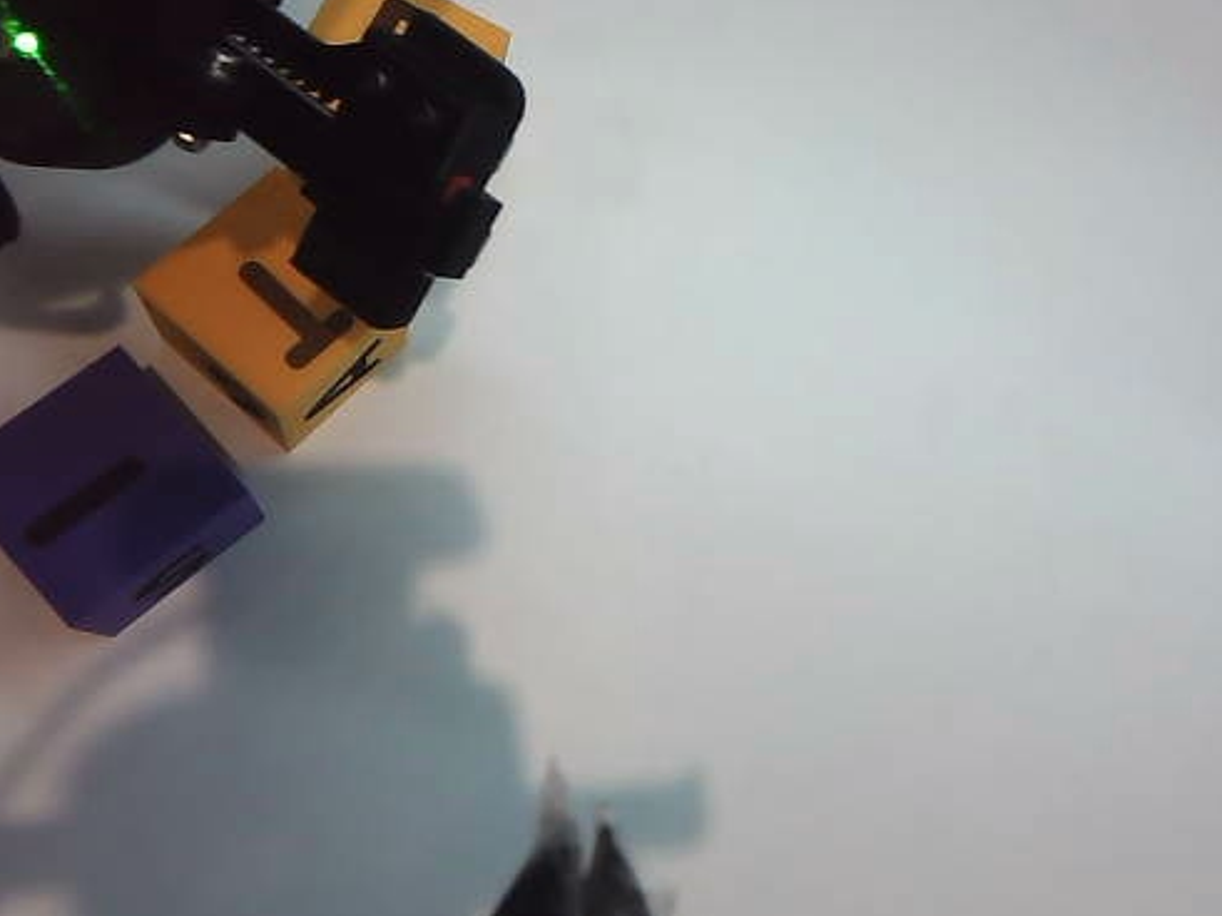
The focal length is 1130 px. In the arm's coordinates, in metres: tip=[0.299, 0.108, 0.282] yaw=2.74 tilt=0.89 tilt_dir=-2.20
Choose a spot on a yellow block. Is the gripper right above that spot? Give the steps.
Yellow block: at (230, 297)
Where the gripper would land: (426, 789)
Error right in the image ≈ -0.065 m
Error up in the image ≈ 0.123 m
Image right, in the arm's axes = (cos(yaw), sin(yaw)) = (cos(2.74), sin(2.74)) = (-0.920, 0.391)
Image up, in the arm's axes = (-sin(yaw), cos(yaw)) = (-0.391, -0.920)
Move = error right × image right + error up × image up = -0.065 × (-0.920, 0.391) + 0.123 × (-0.391, -0.920) = (0.012, -0.139) m
Target = tip + move = (0.299, 0.108) + (0.012, -0.139) = (0.311, -0.031) m
Length of the move = √(0.012² + (-0.139)²) = 0.140 m
Lined up (within 0.02 m)? 0.140 ≥ 0.02, so no
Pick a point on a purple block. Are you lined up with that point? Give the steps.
Purple block: at (103, 489)
Where the gripper would land: (426, 789)
Error right in the image ≈ -0.088 m
Error up in the image ≈ 0.070 m
Image right, in the arm's axes = (cos(yaw), sin(yaw)) = (cos(2.74), sin(2.74)) = (-0.920, 0.391)
Image up, in the arm's axes = (-sin(yaw), cos(yaw)) = (-0.391, -0.920)
Move = error right × image right + error up × image up = -0.088 × (-0.920, 0.391) + 0.070 × (-0.391, -0.920) = (0.054, -0.099) m
Target = tip + move = (0.299, 0.108) + (0.054, -0.099) = (0.353, 0.009) m
Length of the move = √(0.054² + (-0.099)²) = 0.113 m
Lined up (within 0.02 m)? 0.113 ≥ 0.02, so no
